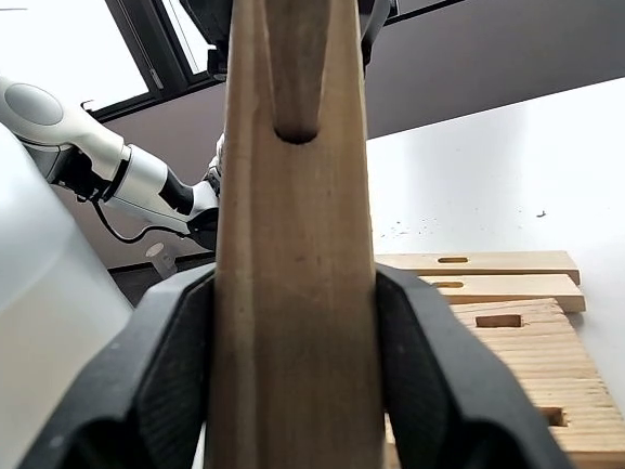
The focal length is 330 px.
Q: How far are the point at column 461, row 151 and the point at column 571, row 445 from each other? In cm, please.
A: 54.8 centimeters.
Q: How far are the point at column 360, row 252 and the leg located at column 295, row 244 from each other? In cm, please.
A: 1.7 centimeters.
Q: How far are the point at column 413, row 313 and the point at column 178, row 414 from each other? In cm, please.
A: 5.2 centimeters.
